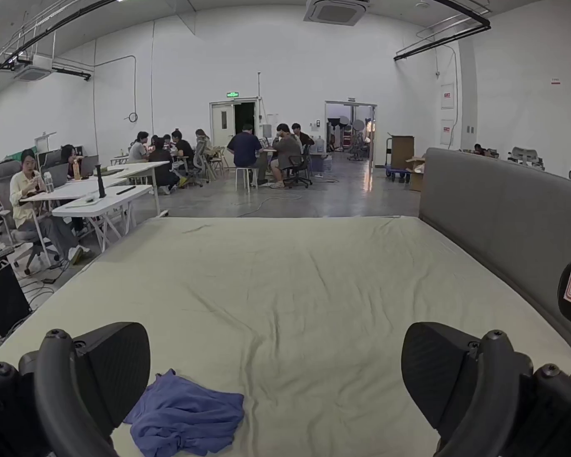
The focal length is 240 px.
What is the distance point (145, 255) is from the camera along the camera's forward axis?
1059mm

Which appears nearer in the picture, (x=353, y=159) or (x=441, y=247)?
(x=441, y=247)

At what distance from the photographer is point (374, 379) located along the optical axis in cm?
50.4

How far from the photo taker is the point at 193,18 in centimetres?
489.0

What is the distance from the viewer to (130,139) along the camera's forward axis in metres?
6.38

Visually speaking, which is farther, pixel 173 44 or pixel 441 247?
pixel 173 44

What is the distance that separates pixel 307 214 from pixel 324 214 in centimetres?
23.1

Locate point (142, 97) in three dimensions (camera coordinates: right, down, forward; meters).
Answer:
(-4.540, -4.122, 5.897)

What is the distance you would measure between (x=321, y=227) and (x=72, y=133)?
987.2cm

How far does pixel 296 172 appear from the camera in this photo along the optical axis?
4.74 m

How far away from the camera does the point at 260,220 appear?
1.54 meters

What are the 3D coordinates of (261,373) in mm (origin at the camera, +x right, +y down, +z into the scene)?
(-57, 369, 535)

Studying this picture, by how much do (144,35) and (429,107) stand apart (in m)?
9.91

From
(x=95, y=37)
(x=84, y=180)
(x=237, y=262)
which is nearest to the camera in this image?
(x=237, y=262)

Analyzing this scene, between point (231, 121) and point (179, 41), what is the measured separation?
3.25m

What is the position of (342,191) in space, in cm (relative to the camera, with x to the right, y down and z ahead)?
(109.3, -70.9, 446.2)

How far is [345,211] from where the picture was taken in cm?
331.8

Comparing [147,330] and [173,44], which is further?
[173,44]

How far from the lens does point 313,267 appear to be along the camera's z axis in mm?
1006

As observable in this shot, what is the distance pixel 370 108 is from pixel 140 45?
25.891ft

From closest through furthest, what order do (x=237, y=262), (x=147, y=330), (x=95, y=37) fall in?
1. (x=147, y=330)
2. (x=237, y=262)
3. (x=95, y=37)

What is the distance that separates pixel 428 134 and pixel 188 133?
799.4 centimetres

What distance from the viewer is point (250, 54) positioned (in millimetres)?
5718
